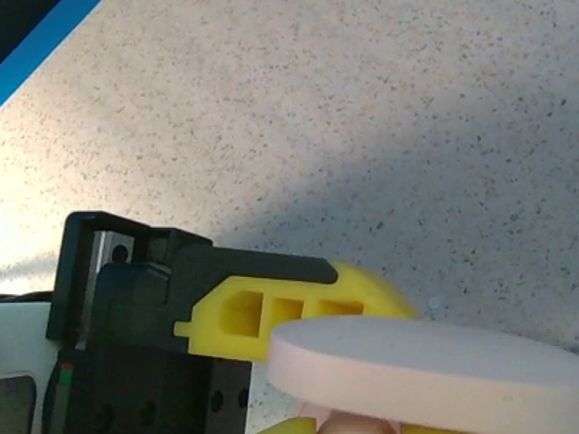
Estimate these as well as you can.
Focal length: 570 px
(1) how much farther is the spot at pixel (274, 110) compared to the spot at pixel (418, 176)
Use m. A rough figure will do. Digits only.
Solution: 0.07
(2) how much farther is the spot at pixel (572, 195) compared to the spot at pixel (157, 320)
Use m. A rough figure will do. Digits only.
Solution: 0.19
(3) how much farther is the spot at pixel (232, 46) compared to the spot at pixel (18, 346)
Use m. A rough figure will do. Digits only.
Solution: 0.35
(4) What's the z-distance of the spot at pixel (126, 176) from the camera? Use m. A rough figure will do. Digits only.
Solution: 0.48
(5) Kindly provide the distance between the spot at pixel (18, 346) and the spot at pixel (572, 195). Use m. A rough figure will do. Digits only.
Solution: 0.30
